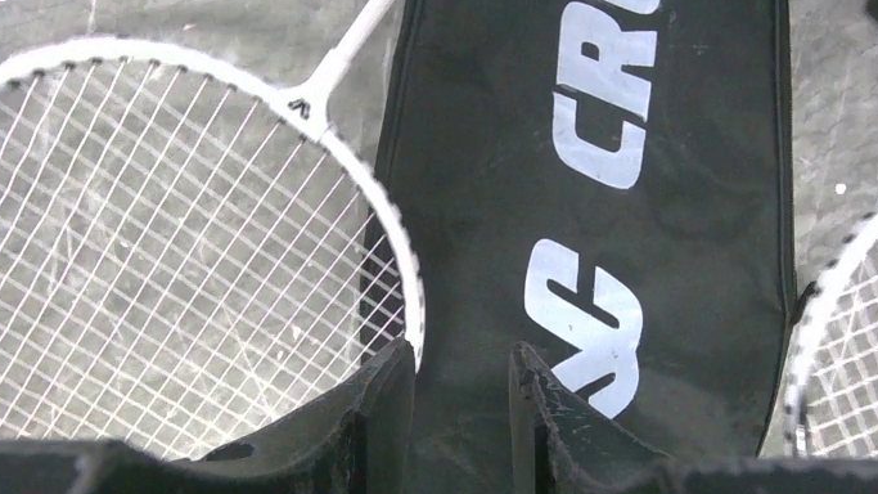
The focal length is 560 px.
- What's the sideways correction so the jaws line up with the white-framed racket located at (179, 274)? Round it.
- 5 in left
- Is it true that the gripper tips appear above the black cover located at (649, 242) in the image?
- no
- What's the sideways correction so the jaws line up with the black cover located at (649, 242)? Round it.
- 4 in right
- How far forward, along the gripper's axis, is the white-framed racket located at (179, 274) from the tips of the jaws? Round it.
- 3 in
